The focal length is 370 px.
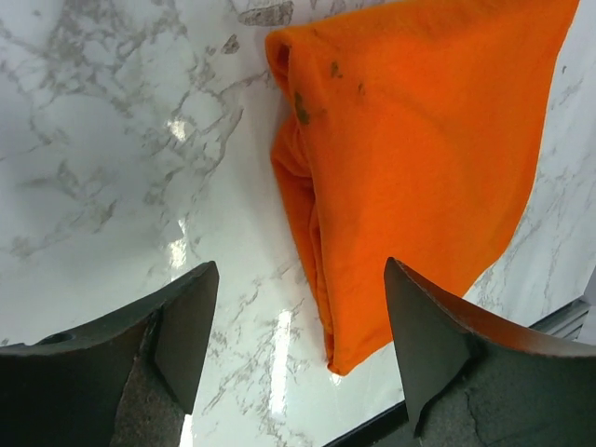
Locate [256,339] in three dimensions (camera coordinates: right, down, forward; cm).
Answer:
(-2.7, 6.6, 21.2)

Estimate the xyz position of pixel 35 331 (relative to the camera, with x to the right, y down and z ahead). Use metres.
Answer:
(-0.105, 0.042, 0.142)

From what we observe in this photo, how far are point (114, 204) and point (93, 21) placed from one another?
0.064m

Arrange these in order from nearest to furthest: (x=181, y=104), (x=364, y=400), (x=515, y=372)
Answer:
1. (x=515, y=372)
2. (x=181, y=104)
3. (x=364, y=400)

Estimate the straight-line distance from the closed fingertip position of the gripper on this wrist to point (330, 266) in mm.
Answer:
36

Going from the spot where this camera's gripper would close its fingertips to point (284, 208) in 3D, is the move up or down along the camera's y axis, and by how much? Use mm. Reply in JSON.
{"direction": "up", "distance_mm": 27}

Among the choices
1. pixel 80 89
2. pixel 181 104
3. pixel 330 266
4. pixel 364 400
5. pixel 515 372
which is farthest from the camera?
pixel 364 400

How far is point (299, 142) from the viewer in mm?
155

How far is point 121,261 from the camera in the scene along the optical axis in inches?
5.98

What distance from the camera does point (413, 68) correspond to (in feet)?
0.532

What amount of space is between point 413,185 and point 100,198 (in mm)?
147

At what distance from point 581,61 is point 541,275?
25.3cm

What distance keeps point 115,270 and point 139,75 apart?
7.8 centimetres

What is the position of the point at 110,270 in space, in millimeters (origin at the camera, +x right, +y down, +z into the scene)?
(-80, 19, 150)

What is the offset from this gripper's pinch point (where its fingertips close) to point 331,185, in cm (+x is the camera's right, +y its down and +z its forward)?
(1.4, -3.6, 0.8)

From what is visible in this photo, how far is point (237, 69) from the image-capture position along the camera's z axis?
5.97 inches

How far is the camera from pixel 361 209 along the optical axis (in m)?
0.175

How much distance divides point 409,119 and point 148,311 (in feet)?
0.459

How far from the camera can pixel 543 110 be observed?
255 millimetres

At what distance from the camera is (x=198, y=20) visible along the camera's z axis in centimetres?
13.7

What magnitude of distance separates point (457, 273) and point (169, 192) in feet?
0.686

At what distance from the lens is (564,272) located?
19.89 inches

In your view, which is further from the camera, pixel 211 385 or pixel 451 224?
pixel 451 224

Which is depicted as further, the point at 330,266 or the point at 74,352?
the point at 330,266

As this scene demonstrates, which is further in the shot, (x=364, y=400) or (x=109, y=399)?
(x=364, y=400)

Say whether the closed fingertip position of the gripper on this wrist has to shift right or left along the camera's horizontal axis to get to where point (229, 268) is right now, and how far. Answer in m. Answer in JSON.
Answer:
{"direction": "left", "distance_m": 0.035}

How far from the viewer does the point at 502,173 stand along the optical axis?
25.1 centimetres
